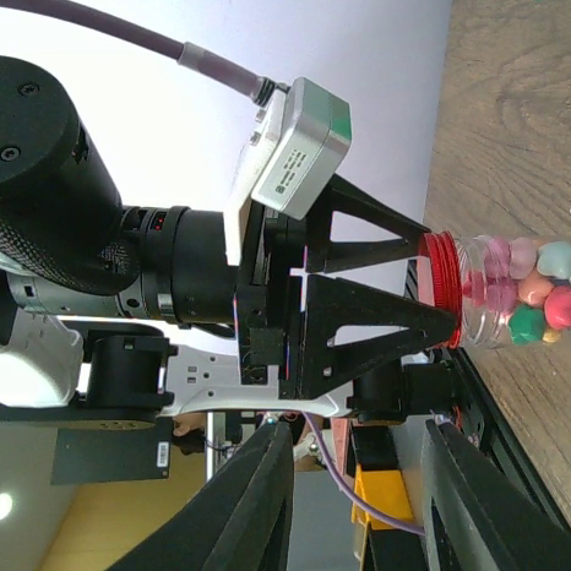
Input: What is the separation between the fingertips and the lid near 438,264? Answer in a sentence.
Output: The Euclidean distance from the gripper fingertips to the lid near 438,264 is 162 millimetres.
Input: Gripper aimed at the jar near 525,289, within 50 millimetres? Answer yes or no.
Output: No
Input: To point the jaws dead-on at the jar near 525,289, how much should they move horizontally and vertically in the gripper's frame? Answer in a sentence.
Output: It's 88 millimetres to the right and 40 millimetres down in the gripper's frame.
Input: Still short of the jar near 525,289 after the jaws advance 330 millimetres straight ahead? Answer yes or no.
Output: No
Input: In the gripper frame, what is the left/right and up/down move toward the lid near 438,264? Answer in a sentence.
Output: Move the gripper 42 millimetres to the right and 27 millimetres down.
